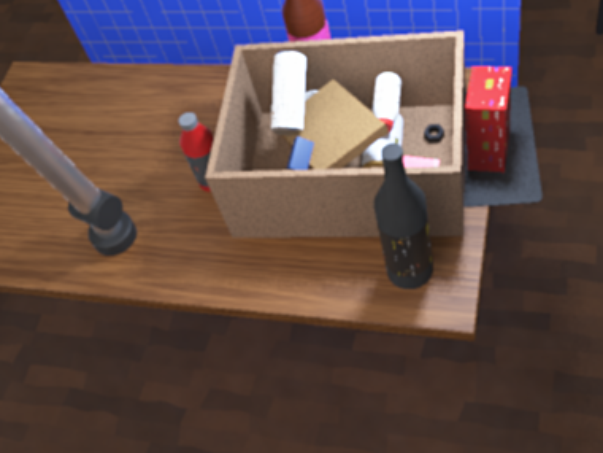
Query: Find the distance between the box near x=487, y=118 and the camera. (Unit: centimetres) Digits only.
Result: 133
Query: How far off is the bottle near x=402, y=223 from whoever took this picture? (Unit: centimetres) Digits only.
Result: 118
Query: what is distance between the box near x=487, y=118 and pixel x=34, y=105
(Unit: centimetres) Digits only.
Result: 97
Query: Note to self: check how much farther pixel x=372, y=99 is from the camera than pixel x=303, y=185. (Unit: centimetres) Digits only.
Result: 24
Query: Which is closest to the camera between pixel x=451, y=88 and pixel x=34, y=105?
Result: pixel x=451, y=88
Query: Compute the depth of pixel x=495, y=150 in camera coordinates. (Unit: centimetres) Digits only.
Result: 138
